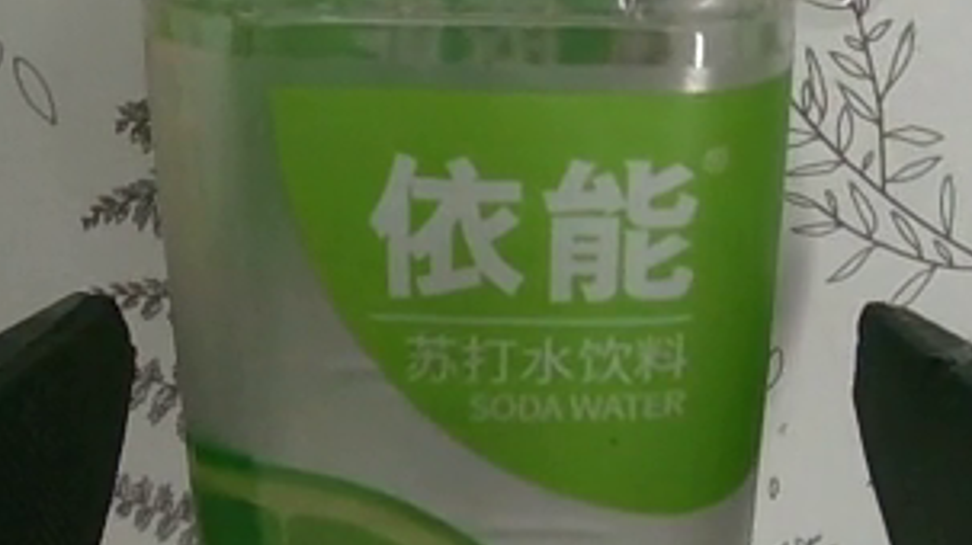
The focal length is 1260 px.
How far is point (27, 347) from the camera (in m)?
0.124
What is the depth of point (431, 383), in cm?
10.6
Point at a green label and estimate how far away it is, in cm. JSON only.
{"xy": [546, 261], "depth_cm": 10.2}
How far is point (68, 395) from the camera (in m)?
0.125
